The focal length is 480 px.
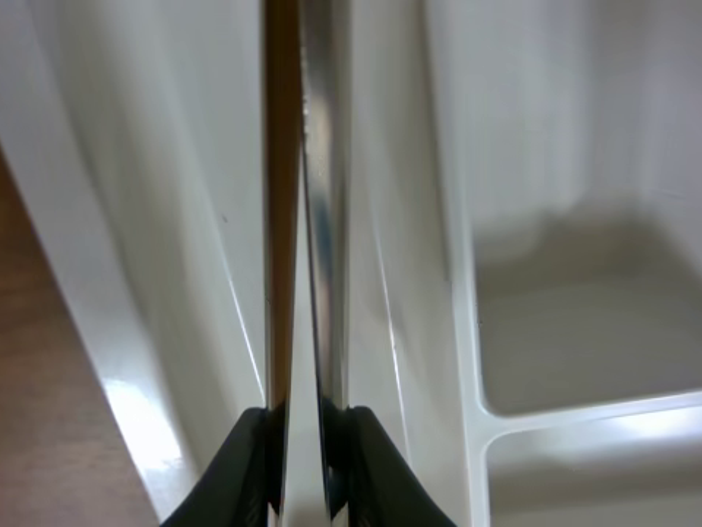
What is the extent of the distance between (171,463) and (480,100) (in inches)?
5.28

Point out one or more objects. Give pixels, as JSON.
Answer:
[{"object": "thin metal utensil", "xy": [328, 223]}]

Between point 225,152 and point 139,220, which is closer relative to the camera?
point 139,220

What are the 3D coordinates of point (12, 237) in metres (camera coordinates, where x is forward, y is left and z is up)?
(0.150, 0.114, 0.009)

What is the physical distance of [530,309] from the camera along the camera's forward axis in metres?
0.158

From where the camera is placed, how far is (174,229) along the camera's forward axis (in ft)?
0.447

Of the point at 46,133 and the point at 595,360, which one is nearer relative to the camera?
the point at 46,133

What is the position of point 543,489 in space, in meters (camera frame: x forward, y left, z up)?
(0.202, -0.079, -0.094)

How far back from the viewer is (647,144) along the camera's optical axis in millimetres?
146

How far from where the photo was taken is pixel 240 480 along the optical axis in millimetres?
65

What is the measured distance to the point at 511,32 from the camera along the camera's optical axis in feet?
0.442

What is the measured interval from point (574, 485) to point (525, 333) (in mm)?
95

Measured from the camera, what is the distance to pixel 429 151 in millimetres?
145

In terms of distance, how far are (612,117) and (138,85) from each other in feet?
0.449

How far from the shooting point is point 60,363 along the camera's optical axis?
0.170 metres

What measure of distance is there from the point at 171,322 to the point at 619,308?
13.3 cm

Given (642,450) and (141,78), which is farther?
(642,450)

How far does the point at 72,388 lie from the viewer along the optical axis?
0.174m
